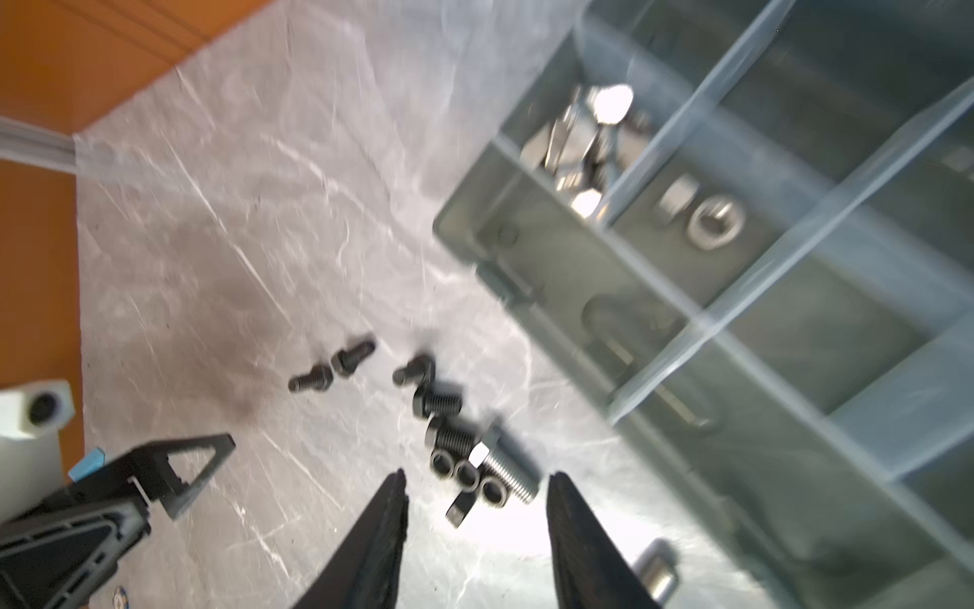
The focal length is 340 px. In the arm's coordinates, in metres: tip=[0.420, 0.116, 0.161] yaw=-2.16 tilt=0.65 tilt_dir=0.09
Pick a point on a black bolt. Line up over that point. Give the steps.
Black bolt: pixel (346, 360)
Where the gripper would land: (568, 380)
Error right in the picture ≈ -0.180 m
Error up in the picture ≈ 0.005 m
Picture right, in the arm's axes = (cos(yaw), sin(yaw)) = (cos(-2.16), sin(-2.16)) = (-0.556, -0.831)
Picture up, in the arm's axes = (-sin(yaw), cos(yaw)) = (0.831, -0.556)
Move = error right * picture right + error up * picture up = -0.180 * (-0.556, -0.831) + 0.005 * (0.831, -0.556) = (0.104, 0.147) m
Target = tip + move = (0.420, 0.116) + (0.104, 0.147) = (0.524, 0.263) m
Length of the move = sqrt(0.104^2 + 0.147^2) = 0.180 m
Lined up before moving (within 0.02 m)? 0.180 >= 0.02, so no
